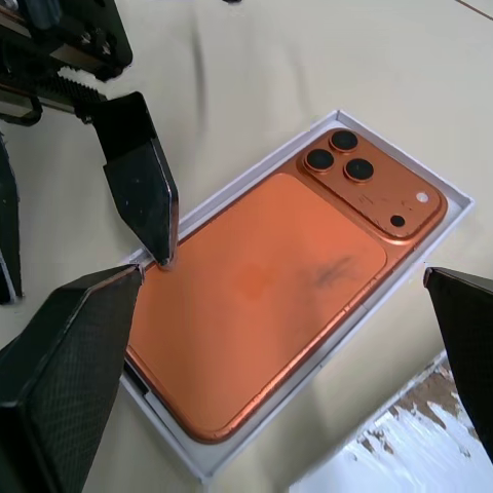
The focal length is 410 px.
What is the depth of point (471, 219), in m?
0.212
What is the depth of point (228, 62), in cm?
27.5
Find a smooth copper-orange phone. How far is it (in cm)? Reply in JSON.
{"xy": [262, 297], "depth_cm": 16.6}
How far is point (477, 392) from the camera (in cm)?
7.8
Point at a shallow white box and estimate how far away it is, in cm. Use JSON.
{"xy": [451, 201], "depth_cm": 21.6}
